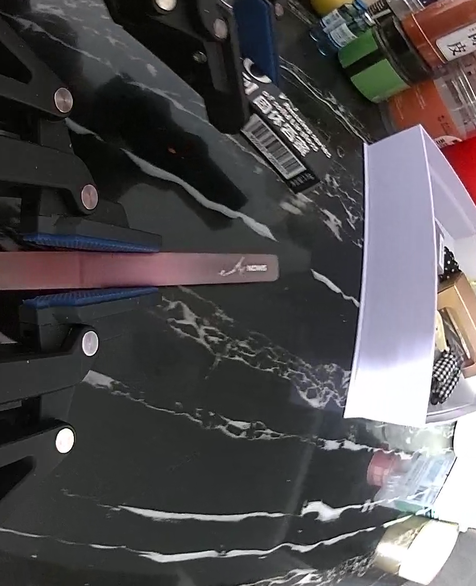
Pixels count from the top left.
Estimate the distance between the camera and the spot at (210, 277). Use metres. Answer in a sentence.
The range from the camera to the spot at (210, 277) is 0.132m.
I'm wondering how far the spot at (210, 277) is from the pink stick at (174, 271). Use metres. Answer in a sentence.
The vector from the pink stick at (174, 271) to the spot at (210, 277) has a length of 0.016m.
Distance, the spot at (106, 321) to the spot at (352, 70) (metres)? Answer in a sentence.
The distance of the spot at (106, 321) from the spot at (352, 70) is about 0.299m.
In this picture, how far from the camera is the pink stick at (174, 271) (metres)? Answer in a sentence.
From the lens, the pink stick at (174, 271) is about 0.123m away.
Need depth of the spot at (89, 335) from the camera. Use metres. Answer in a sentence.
The estimated depth of the spot at (89, 335) from the camera is 0.078m.
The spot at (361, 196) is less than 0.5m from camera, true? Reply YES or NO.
YES.
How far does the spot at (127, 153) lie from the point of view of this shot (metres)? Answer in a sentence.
The distance from the camera to the spot at (127, 153) comes out to 0.128m.
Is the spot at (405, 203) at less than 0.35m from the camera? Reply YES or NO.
YES.
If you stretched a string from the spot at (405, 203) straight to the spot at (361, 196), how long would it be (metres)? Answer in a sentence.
distance from the spot at (405, 203) to the spot at (361, 196) is roughly 0.039m
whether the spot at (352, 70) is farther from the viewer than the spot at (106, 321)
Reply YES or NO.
YES.
